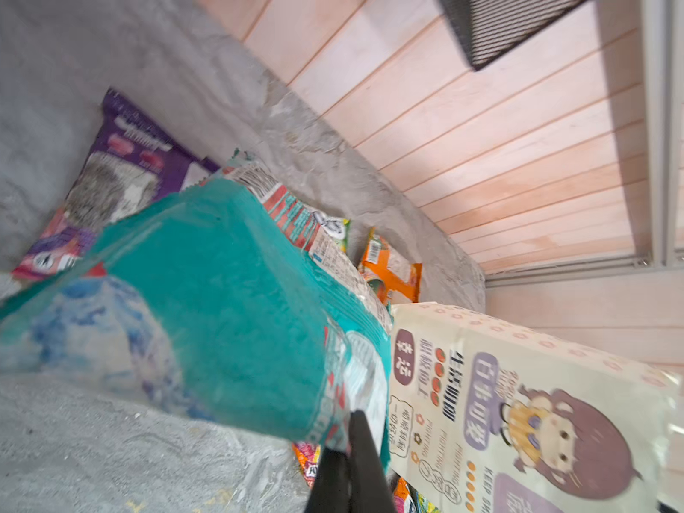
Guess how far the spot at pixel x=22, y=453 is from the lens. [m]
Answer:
That's 0.204 metres.
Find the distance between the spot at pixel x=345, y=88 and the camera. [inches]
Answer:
About 16.1 inches from the camera.
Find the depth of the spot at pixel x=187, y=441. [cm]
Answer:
Somewhere near 27.1 centimetres.
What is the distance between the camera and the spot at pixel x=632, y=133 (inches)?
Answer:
About 15.8 inches from the camera.
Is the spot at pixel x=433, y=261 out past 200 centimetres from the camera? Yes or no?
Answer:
No
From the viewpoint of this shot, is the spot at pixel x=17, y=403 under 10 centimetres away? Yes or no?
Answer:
No
